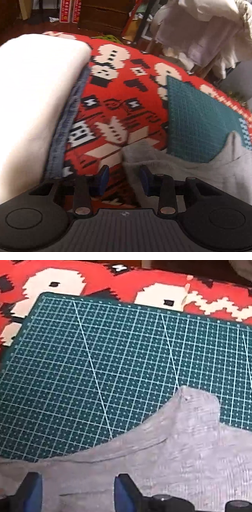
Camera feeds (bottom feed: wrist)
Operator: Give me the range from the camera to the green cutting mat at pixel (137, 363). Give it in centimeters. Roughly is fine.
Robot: Approximately 31 centimeters.
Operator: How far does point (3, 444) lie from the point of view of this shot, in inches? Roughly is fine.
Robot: Somewhere near 11 inches.
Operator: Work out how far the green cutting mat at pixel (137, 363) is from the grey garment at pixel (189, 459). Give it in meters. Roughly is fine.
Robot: Around 0.10 meters.
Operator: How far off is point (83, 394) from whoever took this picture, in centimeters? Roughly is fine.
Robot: It's roughly 30 centimeters from the lens.
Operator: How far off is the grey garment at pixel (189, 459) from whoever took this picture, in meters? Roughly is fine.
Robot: Roughly 0.25 meters.
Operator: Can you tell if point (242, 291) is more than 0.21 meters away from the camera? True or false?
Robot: True
